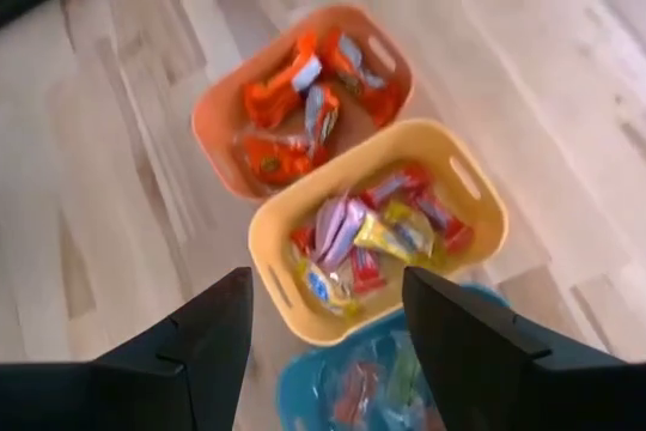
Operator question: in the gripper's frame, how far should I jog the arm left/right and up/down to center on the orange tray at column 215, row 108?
7.6 centimetres to the left, 2.7 centimetres up
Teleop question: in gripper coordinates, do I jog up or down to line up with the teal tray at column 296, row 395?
down
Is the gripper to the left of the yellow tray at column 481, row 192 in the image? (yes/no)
yes
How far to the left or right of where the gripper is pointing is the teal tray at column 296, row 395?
1.1 centimetres to the left
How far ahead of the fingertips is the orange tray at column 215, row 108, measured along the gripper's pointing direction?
23.0 centimetres
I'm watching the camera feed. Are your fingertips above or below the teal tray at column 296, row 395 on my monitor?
above
